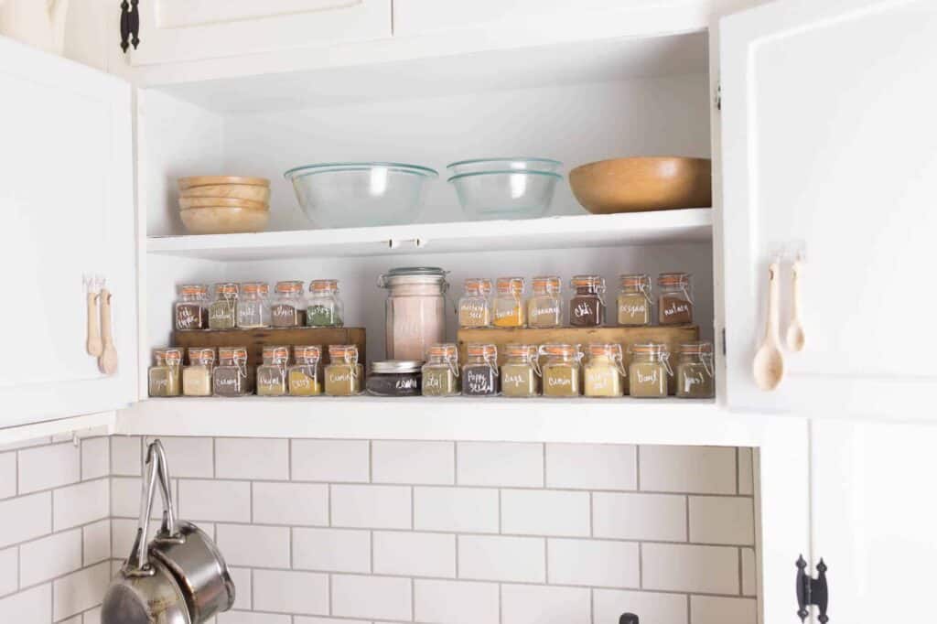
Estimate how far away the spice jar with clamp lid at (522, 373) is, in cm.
146.5
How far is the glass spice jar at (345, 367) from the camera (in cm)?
157.1
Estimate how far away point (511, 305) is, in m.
1.538
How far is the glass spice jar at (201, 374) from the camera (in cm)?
160.7
